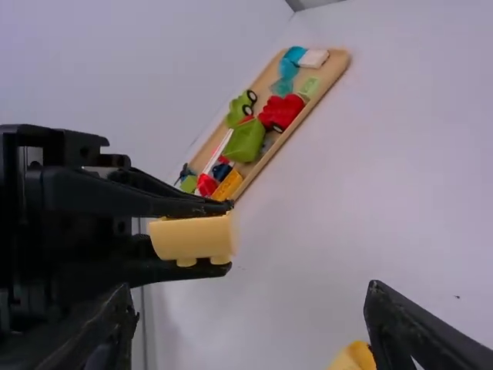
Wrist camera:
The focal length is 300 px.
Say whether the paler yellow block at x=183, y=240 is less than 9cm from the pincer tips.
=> yes
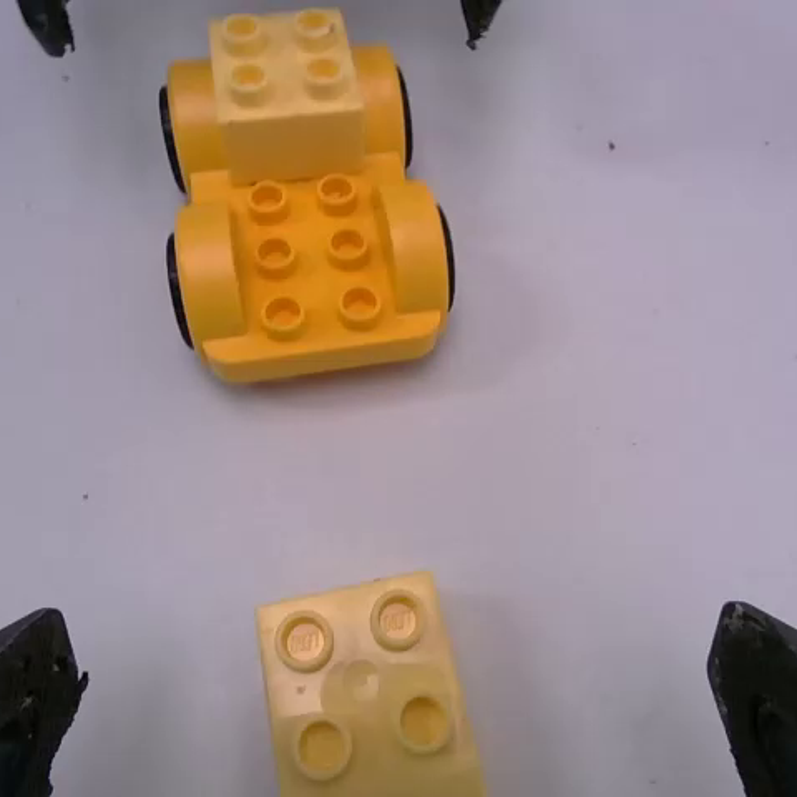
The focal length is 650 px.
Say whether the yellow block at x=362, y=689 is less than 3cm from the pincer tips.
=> yes
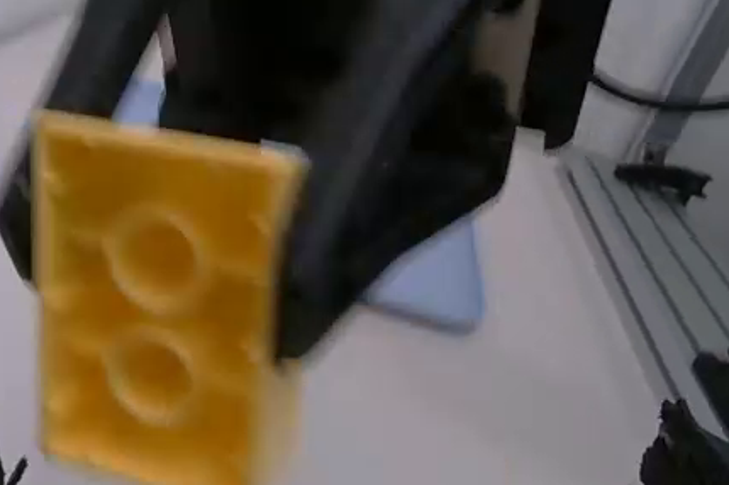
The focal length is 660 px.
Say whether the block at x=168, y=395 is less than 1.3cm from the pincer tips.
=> no
